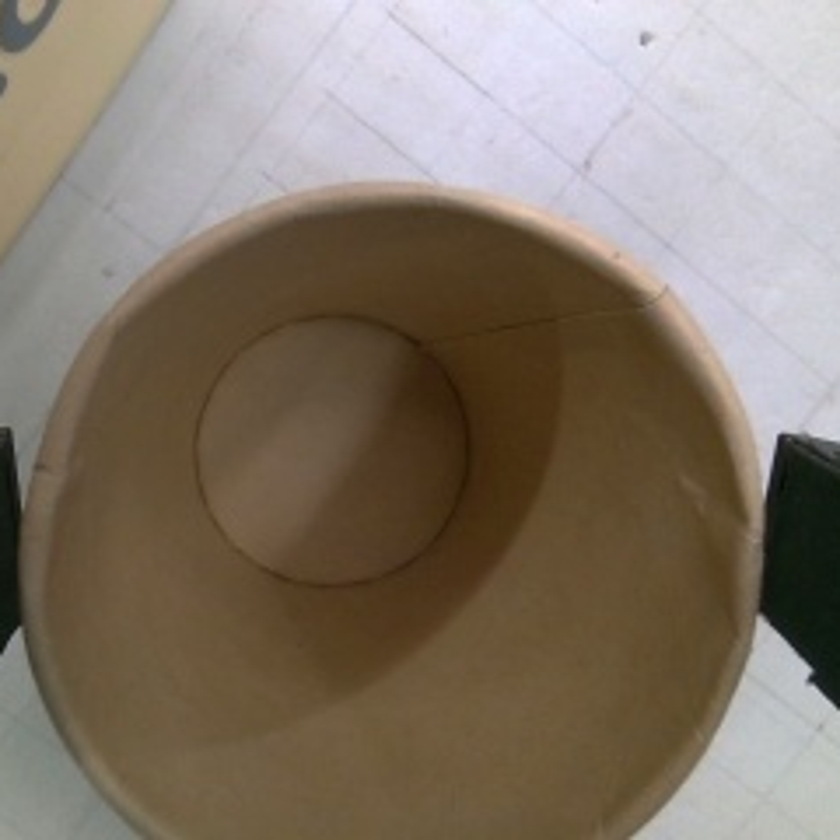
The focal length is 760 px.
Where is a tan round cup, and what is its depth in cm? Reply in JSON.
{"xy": [390, 523], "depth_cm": 15.4}
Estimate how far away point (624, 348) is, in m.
0.081
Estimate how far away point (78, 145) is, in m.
0.143
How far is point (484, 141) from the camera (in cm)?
15.0
